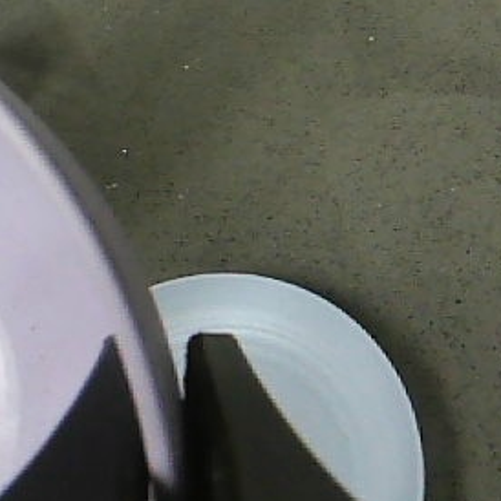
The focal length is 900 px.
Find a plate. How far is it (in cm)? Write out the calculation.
Location: (317, 362)
Opposite edges: (170, 280), (424, 463)
Apparent size = √((424 - 170)² + (463 - 280)²) = 313 px
Actual size ≈ 16.8 cm
Distance = focal length × actual size / apparent size = 900 × 16.8 / 313 = 48.3 cm
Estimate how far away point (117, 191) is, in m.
0.610
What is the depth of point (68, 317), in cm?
13.3
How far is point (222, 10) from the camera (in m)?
0.697
